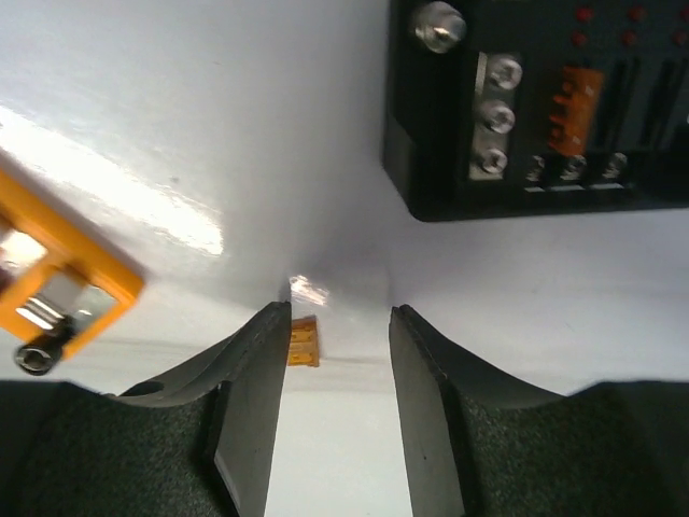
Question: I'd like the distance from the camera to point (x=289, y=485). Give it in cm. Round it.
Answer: around 20 centimetres

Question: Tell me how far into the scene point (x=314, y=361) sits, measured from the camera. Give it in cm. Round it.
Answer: around 16 centimetres

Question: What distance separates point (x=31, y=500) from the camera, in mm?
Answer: around 32 millimetres

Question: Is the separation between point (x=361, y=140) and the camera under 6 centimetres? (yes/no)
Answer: no

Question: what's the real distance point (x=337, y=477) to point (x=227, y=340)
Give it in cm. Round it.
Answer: around 13 centimetres

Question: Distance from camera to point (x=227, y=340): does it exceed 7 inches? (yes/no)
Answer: no

